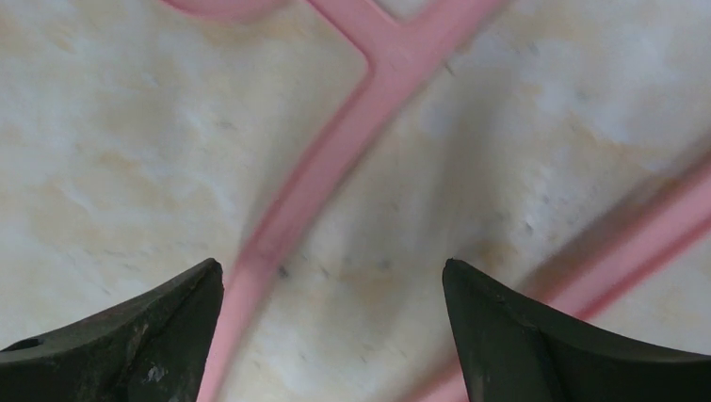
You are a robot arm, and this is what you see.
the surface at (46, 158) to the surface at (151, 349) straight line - 0.127 m
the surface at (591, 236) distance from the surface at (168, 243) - 0.164 m
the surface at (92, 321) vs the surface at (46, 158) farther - the surface at (46, 158)
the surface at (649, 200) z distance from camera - 0.137 m
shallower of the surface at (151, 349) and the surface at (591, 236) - the surface at (151, 349)
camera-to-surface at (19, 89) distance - 0.163 m
